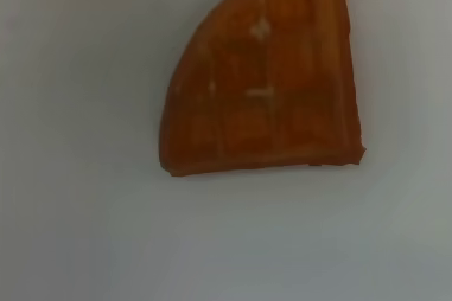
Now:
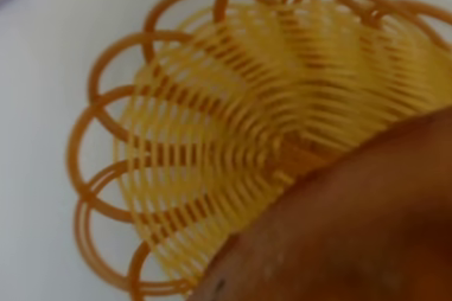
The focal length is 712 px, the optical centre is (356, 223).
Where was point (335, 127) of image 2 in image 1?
out of view
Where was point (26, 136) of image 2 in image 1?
out of view
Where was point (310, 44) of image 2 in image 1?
out of view
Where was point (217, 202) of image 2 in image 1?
out of view
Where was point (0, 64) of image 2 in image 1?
out of view
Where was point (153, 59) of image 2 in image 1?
out of view
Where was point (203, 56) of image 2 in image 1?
out of view
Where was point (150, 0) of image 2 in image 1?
out of view
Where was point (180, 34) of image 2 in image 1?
out of view
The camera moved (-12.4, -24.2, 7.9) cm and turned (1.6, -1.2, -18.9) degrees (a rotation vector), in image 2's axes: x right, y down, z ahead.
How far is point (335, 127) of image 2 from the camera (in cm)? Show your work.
Same point in image 1: out of view, so can't triangulate
Depth ≈ 24.4 cm
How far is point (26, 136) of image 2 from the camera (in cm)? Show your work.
Same point in image 1: out of view, so can't triangulate
Depth ≈ 28.3 cm
